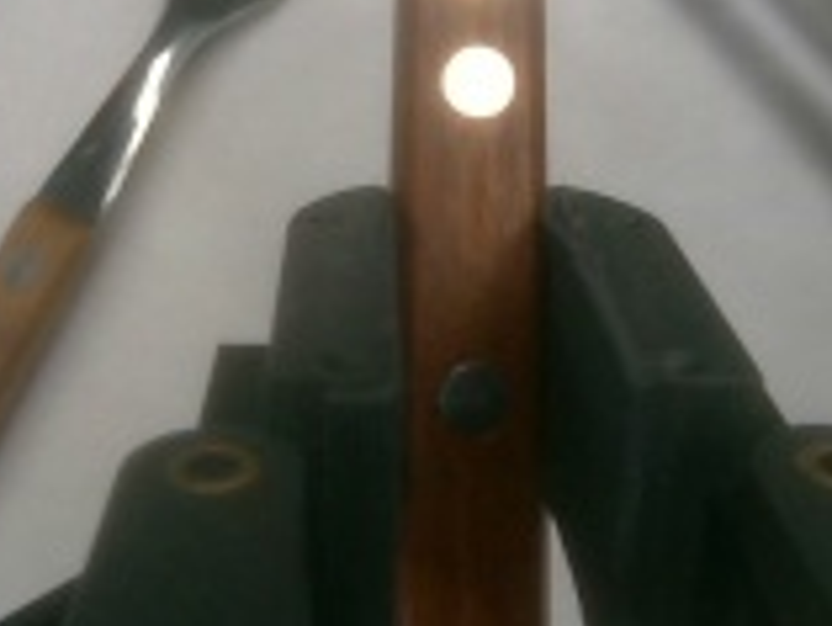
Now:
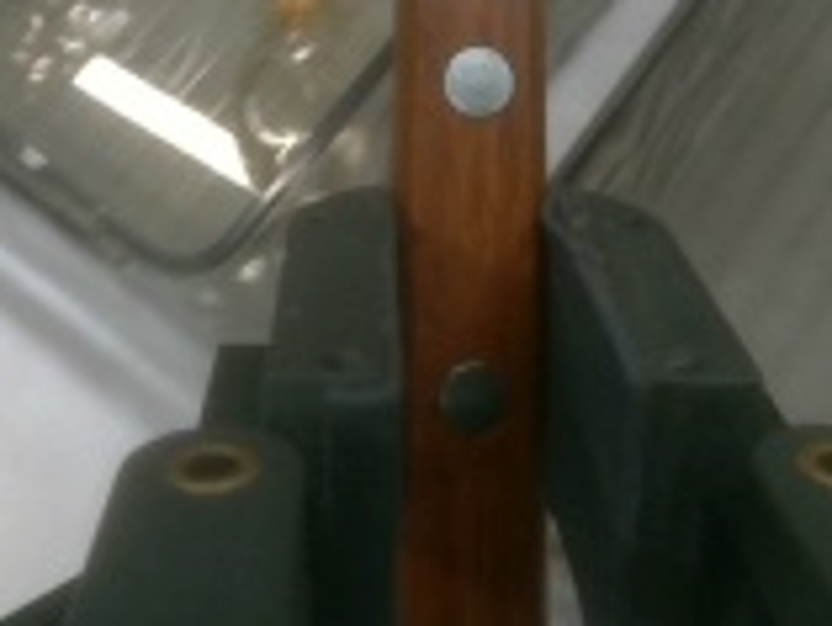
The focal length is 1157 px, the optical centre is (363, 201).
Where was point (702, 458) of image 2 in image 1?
on the gripper
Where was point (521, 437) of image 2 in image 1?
on the gripper
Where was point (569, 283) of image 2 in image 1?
on the gripper
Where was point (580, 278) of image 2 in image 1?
on the gripper
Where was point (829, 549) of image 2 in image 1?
on the gripper
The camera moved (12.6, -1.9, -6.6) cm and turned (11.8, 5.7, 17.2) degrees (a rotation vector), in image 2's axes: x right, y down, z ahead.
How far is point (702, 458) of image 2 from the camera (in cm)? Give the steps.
In image 1: it moves with the camera, so can't triangulate
Depth by eye ≈ 7.1 cm
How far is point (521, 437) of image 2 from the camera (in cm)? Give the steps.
In image 1: it moves with the camera, so can't triangulate
Depth by eye ≈ 8.8 cm
